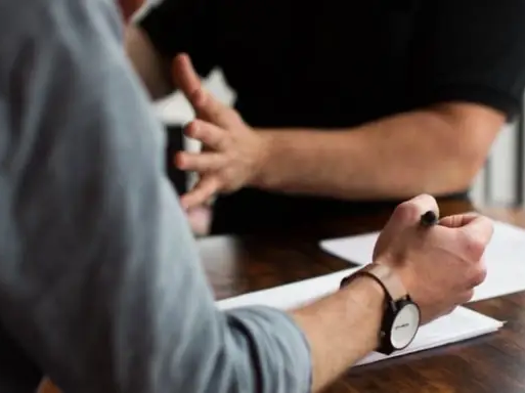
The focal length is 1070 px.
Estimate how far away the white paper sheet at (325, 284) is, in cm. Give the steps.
Edge pixels: (218, 302), (502, 325)
True span ~ 24.7 cm
Span in the image = sqrt((502 - 218)**2 + (325 - 302)**2) = 285 px
Distance from the camera = focal length * true span / span in the image = 1070 * 24.7 / 285 = 92.7 cm
